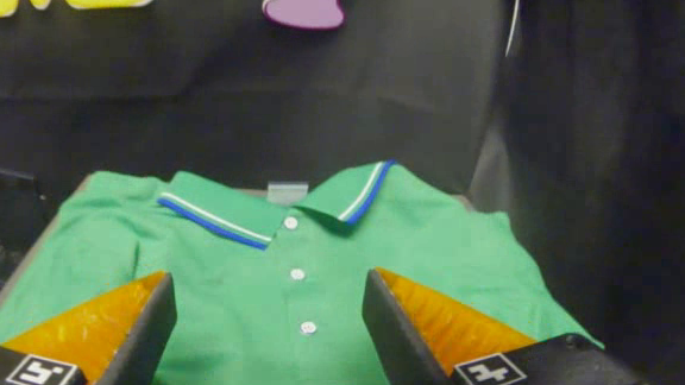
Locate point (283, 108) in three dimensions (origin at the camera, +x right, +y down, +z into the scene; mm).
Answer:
(-100, -165, 639)

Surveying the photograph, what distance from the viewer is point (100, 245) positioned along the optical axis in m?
0.21

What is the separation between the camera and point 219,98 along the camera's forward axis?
1.966 ft

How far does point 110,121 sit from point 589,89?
775 mm

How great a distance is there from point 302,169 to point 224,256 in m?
0.50

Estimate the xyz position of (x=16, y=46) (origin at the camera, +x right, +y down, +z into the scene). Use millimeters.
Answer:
(-545, -260, 422)

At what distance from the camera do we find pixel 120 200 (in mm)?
253

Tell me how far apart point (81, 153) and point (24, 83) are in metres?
0.19

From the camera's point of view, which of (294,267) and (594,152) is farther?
(594,152)

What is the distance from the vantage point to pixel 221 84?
0.58 metres

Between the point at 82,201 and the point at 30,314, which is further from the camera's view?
the point at 82,201

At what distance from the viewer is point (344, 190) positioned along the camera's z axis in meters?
0.29

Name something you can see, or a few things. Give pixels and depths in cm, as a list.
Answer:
- green short-sleeved polo shirt [280, 302]: 21.1 cm

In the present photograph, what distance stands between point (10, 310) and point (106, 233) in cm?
9.4

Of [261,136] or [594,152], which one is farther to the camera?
[261,136]

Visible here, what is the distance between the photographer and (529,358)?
0.267ft

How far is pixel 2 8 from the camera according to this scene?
36.5cm

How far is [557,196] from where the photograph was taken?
1.723 ft
